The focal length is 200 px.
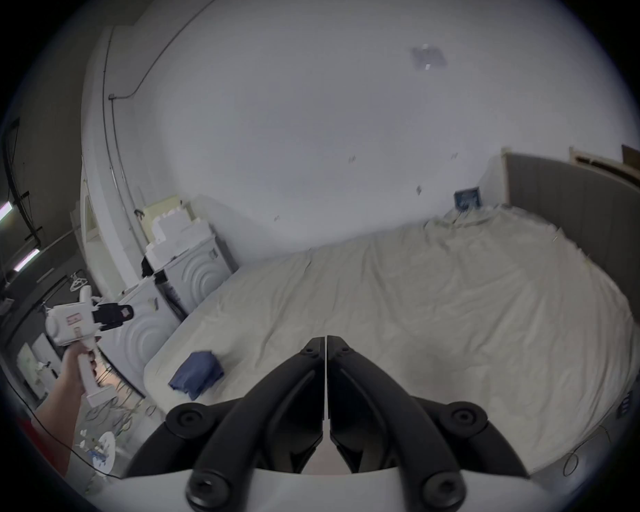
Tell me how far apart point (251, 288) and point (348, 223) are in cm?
73.0

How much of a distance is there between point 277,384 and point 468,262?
0.727 m

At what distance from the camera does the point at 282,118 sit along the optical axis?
1050mm

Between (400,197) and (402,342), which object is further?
(400,197)

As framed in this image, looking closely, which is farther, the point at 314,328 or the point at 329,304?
the point at 329,304

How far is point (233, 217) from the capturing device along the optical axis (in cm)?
151.9

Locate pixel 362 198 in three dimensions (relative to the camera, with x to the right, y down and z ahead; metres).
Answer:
(0.259, -0.358, 1.157)

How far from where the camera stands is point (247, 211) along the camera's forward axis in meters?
1.453

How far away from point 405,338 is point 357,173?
0.970 m

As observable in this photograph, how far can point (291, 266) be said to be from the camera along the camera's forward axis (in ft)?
3.755

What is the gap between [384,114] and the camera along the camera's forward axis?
2.903 ft

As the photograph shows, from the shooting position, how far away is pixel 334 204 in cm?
122.8

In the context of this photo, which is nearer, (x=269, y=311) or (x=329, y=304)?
(x=329, y=304)

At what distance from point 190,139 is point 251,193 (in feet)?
2.740

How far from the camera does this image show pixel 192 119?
1178 millimetres

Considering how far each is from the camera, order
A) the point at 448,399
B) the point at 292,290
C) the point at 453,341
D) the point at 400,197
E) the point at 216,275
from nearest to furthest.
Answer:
the point at 448,399 → the point at 453,341 → the point at 292,290 → the point at 400,197 → the point at 216,275

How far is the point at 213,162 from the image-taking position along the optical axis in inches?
52.46

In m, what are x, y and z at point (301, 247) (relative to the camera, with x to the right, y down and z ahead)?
(-0.141, -0.067, 1.447)

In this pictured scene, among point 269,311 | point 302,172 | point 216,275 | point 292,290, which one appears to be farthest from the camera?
point 216,275

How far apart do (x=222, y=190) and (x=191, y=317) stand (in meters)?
1.011

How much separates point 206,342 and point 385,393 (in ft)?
2.988

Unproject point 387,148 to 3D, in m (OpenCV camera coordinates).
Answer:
(0.389, -0.619, 0.978)

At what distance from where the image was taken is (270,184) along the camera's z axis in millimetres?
1294
